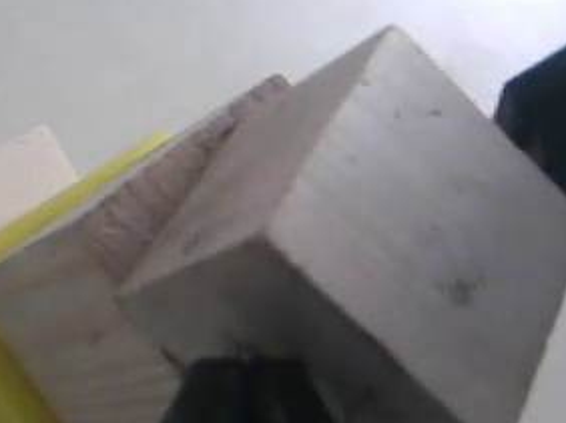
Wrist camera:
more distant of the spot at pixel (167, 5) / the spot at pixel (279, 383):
The spot at pixel (167, 5)
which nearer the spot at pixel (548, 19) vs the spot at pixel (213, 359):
The spot at pixel (213, 359)
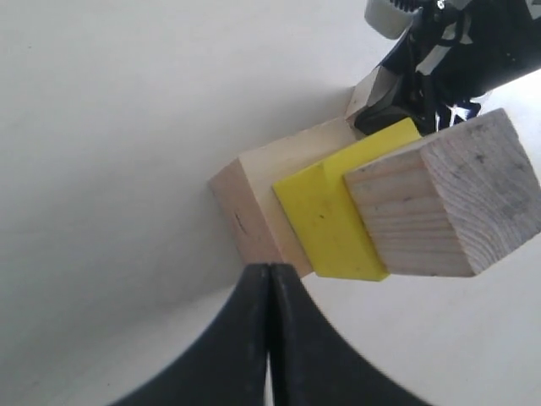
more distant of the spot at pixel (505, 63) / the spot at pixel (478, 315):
The spot at pixel (478, 315)
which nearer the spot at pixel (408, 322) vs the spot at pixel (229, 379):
The spot at pixel (229, 379)
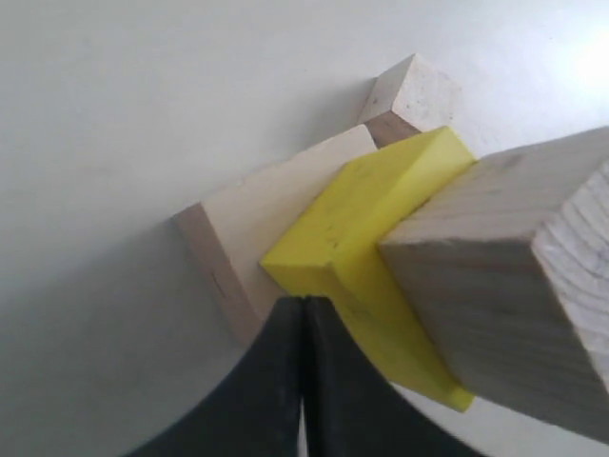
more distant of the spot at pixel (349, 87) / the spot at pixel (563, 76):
The spot at pixel (563, 76)
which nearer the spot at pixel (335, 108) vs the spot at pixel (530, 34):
The spot at pixel (335, 108)
